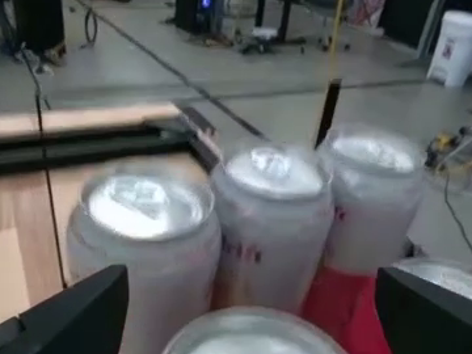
(1) Is a 30 mm forward movement of the gripper going to overshoot the Spindrift can at (x=144, y=223) with the fingertips?
Solution: no
(2) In this image, should the gripper shift left or right to narrow the gap between itself and the Spindrift can at (x=144, y=223)?
Solution: left
